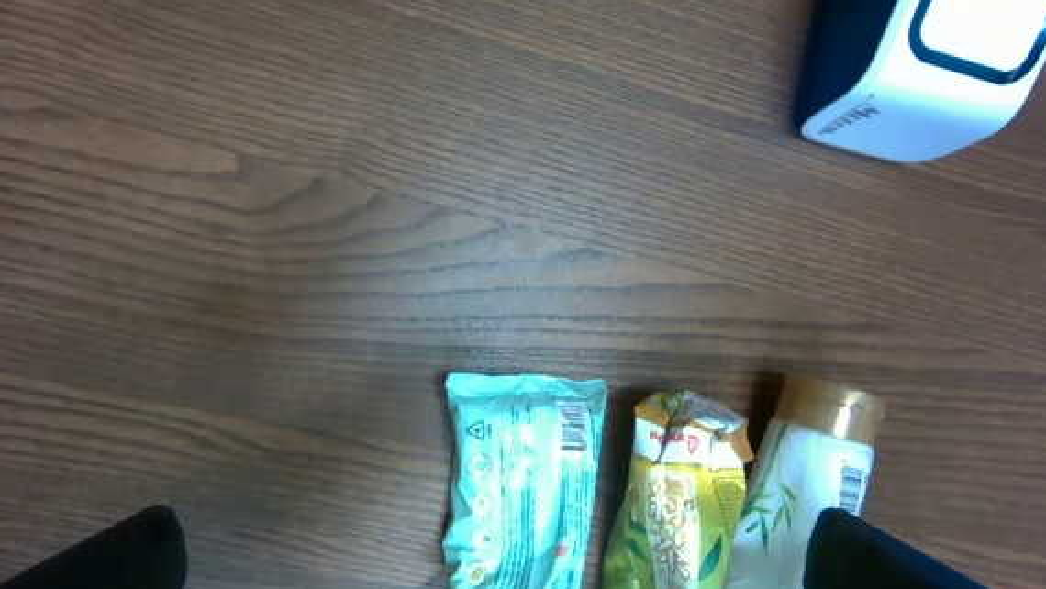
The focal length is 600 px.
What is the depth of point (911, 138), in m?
0.318
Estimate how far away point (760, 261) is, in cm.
33.6
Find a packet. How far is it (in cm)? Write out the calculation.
Position in the image: (527, 417)
Opposite edges: (451, 503), (592, 512)
Size in pixels = √((592 − 451)² + (512 − 503)²) = 141 px
Real size ≈ 6.9 cm
Depth = focal length × real size ÷ size in pixels = 600 × 6.9 ÷ 141 = 29.4 cm
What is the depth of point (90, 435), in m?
0.274
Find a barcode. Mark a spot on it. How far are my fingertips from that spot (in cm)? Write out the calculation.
Where the fingertips would meet: pixel (482, 541), depth ≈ 9.5 cm
Barcode: pixel (571, 411), depth ≈ 29.6 cm
Forward = object depth − fingertip depth = 29.6 − 9.5 = 20.1 cm
Right of the fingertips ≈ 4.2 cm
Down from the fingertips ≈ 0.6 cm
Straight-line distance = √(forward² + right² + down²) = √(20.1² + 4.2² + 0.6²) = 20.5 cm
